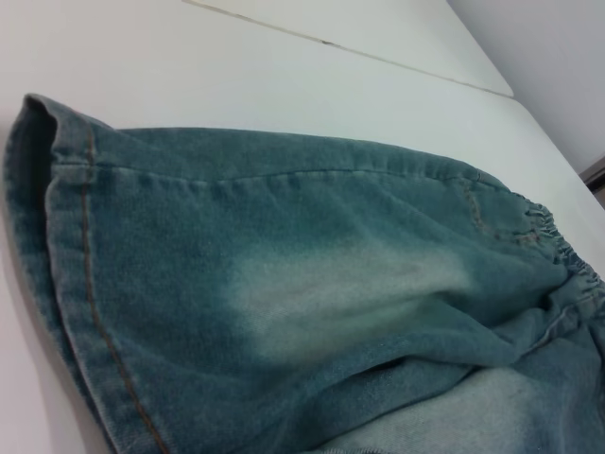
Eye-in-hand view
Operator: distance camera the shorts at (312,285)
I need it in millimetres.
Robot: 321 mm
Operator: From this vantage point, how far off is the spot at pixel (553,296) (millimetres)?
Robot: 470 mm
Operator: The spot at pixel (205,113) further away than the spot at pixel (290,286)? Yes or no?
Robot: yes
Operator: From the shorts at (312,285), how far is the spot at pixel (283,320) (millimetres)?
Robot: 35 mm
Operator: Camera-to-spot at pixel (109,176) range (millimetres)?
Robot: 266 mm
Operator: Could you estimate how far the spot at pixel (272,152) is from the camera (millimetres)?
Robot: 366 mm
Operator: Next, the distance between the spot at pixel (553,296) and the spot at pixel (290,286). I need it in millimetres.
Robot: 265 mm
